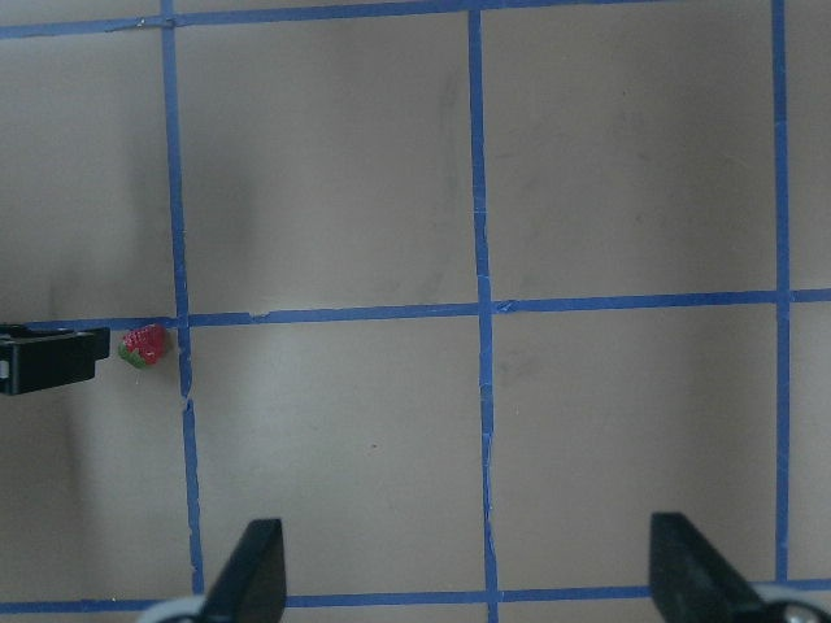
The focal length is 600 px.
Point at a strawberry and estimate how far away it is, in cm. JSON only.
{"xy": [143, 344], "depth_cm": 46.0}
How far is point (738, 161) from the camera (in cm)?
47.1
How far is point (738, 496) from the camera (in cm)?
48.7
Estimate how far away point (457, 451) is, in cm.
48.9
